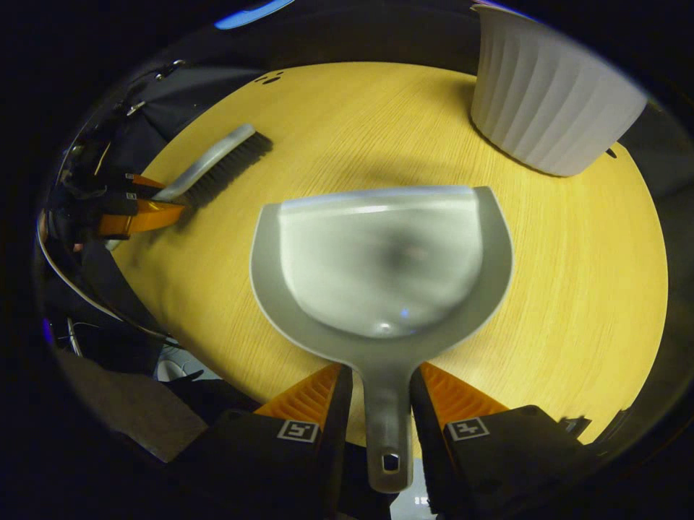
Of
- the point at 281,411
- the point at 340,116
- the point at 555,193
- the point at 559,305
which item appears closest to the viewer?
the point at 281,411

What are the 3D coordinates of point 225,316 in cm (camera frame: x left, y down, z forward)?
(14.6, 7.3, 23.9)

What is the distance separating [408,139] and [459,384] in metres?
0.31

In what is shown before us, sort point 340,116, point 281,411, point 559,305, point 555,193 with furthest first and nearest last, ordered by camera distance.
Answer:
point 340,116 → point 555,193 → point 559,305 → point 281,411

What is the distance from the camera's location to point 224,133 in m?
0.36

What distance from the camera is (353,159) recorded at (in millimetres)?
265

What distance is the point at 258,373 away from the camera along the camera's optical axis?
20.9 centimetres

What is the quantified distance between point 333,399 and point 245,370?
0.555ft

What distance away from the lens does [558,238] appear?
185mm

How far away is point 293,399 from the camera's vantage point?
0.10 meters

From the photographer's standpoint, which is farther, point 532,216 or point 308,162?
point 308,162

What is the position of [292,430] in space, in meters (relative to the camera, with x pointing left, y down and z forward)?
(0.024, 0.073, 0.064)

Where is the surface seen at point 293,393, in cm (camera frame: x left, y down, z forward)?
(3.1, 7.9, 10.1)

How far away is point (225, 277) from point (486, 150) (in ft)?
1.24

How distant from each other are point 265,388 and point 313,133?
381 millimetres

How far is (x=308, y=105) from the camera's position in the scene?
324 mm

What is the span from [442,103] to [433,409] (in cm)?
43.2

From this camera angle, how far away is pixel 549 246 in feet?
0.61

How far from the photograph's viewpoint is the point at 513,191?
0.21 m

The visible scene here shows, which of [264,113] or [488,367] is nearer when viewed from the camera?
[488,367]

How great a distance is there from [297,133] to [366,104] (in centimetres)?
12.5

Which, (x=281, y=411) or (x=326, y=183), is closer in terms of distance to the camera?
(x=281, y=411)

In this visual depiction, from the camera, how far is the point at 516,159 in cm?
21.8
